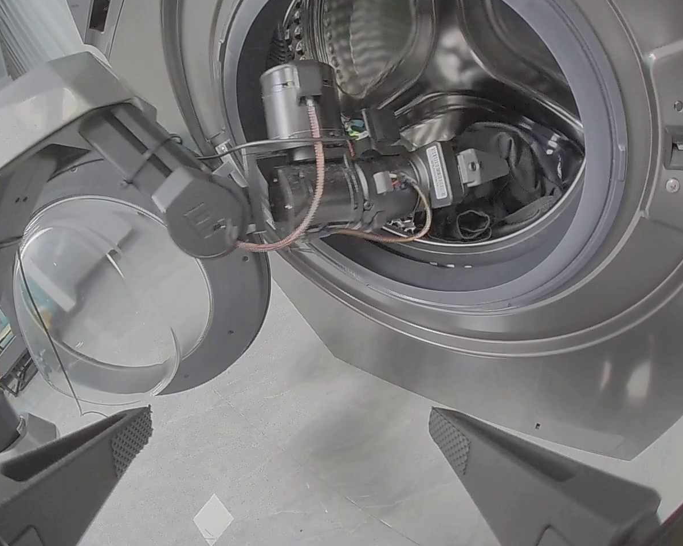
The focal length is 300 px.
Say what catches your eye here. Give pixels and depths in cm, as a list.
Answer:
- small white scrap (210, 516): 49.3 cm

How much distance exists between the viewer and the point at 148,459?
2.156 feet

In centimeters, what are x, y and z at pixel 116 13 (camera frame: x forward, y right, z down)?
(18.3, -21.9, -27.2)

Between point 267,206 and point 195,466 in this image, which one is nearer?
point 267,206

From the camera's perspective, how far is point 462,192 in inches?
9.11

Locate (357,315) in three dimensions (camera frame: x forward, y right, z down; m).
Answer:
(0.428, 0.023, 0.060)

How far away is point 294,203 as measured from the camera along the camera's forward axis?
0.196 meters

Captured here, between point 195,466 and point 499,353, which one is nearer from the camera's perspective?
point 499,353

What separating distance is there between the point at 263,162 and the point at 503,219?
25.5 centimetres

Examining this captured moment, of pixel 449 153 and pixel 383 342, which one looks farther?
pixel 383 342

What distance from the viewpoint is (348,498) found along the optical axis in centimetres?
45.7

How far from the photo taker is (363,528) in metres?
0.409

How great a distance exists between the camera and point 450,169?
222 millimetres

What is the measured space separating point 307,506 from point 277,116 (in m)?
0.609

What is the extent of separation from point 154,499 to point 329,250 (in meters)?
0.787

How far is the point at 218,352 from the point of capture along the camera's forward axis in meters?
0.434

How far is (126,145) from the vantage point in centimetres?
15.1

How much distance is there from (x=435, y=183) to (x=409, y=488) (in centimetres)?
47.5
